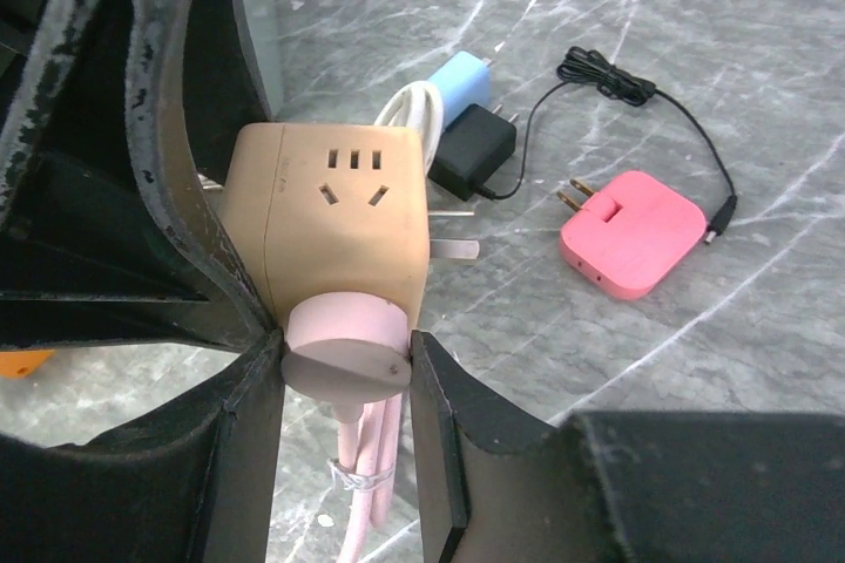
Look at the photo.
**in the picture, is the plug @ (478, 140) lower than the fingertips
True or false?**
False.

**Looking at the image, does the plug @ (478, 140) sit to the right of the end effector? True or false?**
True.

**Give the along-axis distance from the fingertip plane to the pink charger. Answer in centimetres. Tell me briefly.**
The pink charger: 11.6 cm.

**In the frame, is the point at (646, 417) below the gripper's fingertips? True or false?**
True.

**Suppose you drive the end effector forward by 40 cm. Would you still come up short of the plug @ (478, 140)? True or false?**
False.

